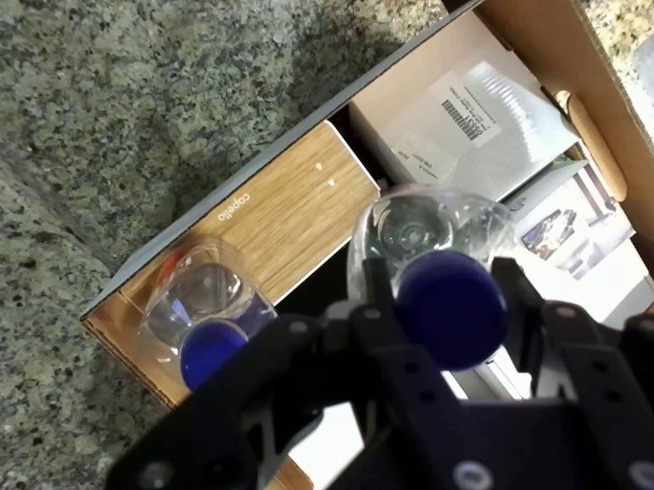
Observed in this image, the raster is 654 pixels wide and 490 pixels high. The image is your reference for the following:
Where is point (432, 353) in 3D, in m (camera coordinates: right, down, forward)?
(0.030, 0.031, 0.142)

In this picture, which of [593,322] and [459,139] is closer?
[593,322]

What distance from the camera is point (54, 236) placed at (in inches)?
16.00

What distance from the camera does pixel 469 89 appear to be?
409 mm

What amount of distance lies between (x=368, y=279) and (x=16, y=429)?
0.398 m

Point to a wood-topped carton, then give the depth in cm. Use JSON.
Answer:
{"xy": [298, 207], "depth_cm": 40.2}

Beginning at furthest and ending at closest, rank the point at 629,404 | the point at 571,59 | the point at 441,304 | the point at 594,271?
the point at 594,271, the point at 571,59, the point at 441,304, the point at 629,404

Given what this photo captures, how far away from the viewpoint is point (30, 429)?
42.0 centimetres

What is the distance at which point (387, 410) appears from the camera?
8.9cm

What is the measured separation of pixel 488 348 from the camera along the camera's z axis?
141mm

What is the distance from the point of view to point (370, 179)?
0.413m

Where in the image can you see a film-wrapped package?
(472, 135)

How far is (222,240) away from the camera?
38.2 centimetres

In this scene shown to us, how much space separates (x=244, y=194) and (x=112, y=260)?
182 mm

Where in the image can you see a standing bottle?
[203, 316]

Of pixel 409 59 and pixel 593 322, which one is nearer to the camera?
pixel 593 322

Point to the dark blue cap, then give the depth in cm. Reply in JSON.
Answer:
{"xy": [452, 314], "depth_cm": 14.1}

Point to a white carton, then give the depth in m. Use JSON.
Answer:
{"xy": [554, 231], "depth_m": 0.400}

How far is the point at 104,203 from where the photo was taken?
1.704 ft

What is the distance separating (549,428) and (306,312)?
0.395 m

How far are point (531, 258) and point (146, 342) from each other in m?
0.294

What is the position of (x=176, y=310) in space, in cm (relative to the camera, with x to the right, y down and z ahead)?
(-8.3, 3.6, 28.1)
